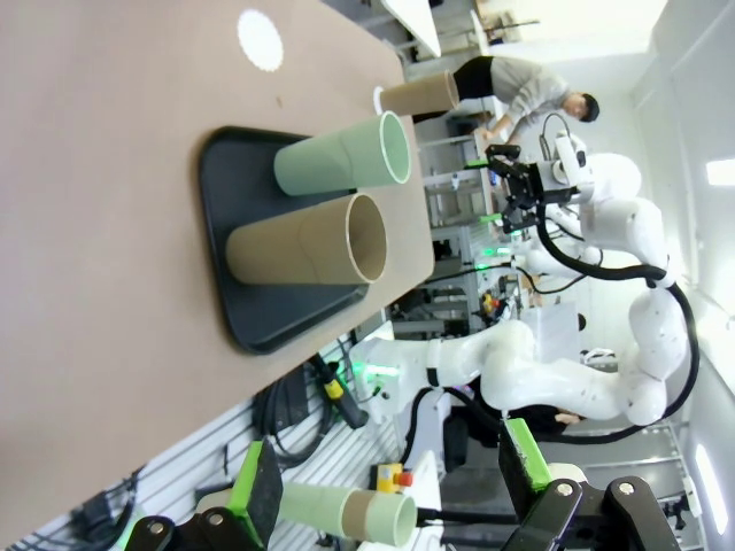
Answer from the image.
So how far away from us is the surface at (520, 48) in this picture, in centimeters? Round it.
335 cm
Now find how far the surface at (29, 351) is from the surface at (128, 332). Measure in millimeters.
97 mm
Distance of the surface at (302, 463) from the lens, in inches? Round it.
30 in
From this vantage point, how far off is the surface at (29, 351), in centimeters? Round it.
24 cm
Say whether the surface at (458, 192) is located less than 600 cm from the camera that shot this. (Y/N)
Y
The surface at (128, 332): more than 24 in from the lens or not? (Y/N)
N
